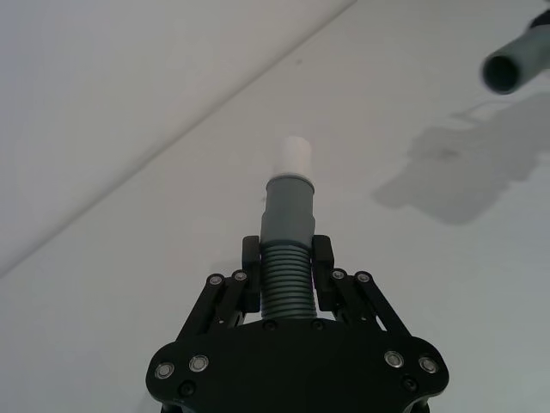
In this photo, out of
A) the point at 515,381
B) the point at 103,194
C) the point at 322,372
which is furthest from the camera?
the point at 103,194

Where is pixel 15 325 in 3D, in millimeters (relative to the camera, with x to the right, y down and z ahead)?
(-220, 100, 285)

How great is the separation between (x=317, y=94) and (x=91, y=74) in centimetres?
29.4

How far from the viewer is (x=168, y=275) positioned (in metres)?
0.30

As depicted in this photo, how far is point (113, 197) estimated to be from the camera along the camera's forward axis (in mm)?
381

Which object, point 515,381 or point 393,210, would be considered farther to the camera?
point 393,210

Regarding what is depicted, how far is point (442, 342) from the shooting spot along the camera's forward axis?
226 millimetres

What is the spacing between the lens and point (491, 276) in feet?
0.83

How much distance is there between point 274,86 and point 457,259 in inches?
14.78

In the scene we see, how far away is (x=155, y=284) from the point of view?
294mm

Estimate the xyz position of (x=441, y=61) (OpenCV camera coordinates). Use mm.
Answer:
(247, -216, 494)

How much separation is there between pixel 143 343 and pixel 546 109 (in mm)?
470

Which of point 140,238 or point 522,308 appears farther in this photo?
point 140,238

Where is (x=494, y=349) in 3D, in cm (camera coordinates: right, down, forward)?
(14.5, 9.3, 22.0)

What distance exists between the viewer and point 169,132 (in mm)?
453

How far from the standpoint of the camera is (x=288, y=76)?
0.55 metres

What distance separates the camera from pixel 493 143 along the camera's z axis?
1.165ft

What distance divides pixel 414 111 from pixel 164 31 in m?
0.32

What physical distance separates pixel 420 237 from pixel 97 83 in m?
0.35

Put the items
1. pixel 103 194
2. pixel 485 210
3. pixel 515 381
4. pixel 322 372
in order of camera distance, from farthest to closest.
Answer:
pixel 103 194 > pixel 485 210 > pixel 515 381 > pixel 322 372

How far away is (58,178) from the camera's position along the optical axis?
35.1 centimetres

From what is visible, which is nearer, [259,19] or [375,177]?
[375,177]

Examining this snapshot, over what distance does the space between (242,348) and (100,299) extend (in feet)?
0.76
